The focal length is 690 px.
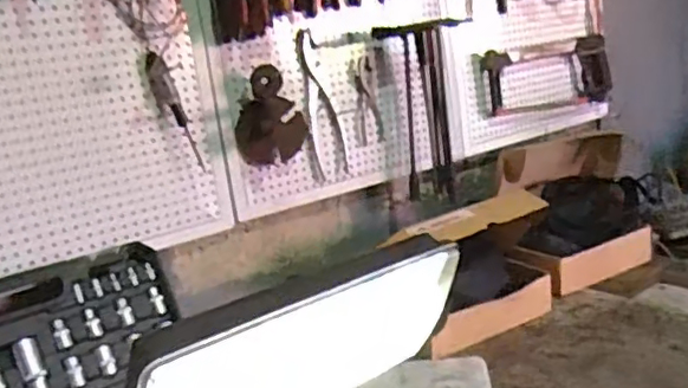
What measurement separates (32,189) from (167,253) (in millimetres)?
214

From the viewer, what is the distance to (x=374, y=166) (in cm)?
124.3

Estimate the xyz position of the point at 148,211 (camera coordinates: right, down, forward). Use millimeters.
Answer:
(-287, 25, 1014)

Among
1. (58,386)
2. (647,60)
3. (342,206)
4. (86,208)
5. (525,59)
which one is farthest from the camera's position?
(647,60)

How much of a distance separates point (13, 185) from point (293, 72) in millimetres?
455

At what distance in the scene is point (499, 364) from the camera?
1038 millimetres

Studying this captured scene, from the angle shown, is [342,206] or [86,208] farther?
[342,206]

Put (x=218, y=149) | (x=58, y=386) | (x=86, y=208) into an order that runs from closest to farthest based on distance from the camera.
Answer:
(x=58, y=386), (x=86, y=208), (x=218, y=149)

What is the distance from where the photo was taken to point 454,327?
3.691 feet

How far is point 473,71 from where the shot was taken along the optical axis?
1357 millimetres

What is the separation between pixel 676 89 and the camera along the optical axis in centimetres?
182.5

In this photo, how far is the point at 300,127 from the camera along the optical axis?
1.125 meters

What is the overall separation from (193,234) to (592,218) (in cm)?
83.8

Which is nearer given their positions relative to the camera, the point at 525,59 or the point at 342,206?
the point at 342,206

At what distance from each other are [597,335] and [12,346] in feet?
2.756

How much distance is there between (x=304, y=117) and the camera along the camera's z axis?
1143 millimetres

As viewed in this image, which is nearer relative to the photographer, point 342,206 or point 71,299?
point 71,299

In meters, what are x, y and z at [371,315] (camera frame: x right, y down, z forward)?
(0.020, 0.087, 0.499)

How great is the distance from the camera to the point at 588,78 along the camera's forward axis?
5.087ft

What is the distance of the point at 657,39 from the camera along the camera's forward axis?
5.822 feet

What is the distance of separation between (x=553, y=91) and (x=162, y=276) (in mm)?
931

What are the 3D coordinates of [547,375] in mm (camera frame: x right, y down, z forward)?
(294, 261, 998)

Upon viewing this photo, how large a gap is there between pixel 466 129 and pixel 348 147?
292mm
